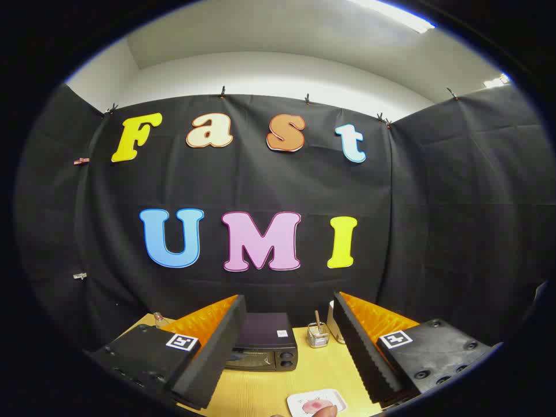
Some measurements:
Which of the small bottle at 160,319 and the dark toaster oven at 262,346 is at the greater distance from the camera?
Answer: The small bottle lies farther out.
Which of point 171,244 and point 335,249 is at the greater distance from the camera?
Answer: Point 335,249 lies farther out.
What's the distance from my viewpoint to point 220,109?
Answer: Estimated at 0.830 metres.
